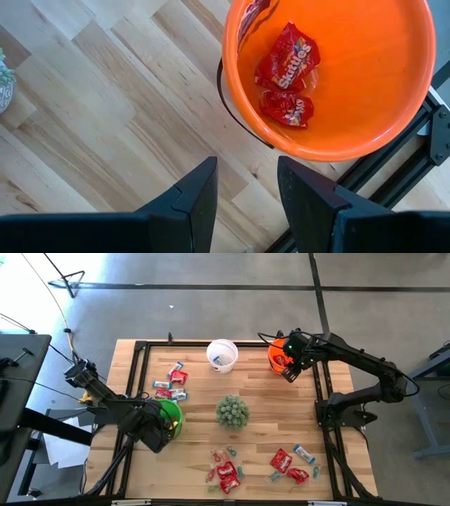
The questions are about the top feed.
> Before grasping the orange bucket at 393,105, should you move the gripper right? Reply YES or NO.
YES.
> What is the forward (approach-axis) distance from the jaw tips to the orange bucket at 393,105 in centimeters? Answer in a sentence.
The orange bucket at 393,105 is 9.2 cm ahead.
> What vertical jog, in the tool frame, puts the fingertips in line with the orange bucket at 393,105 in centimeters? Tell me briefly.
0.4 cm up in the tool frame.
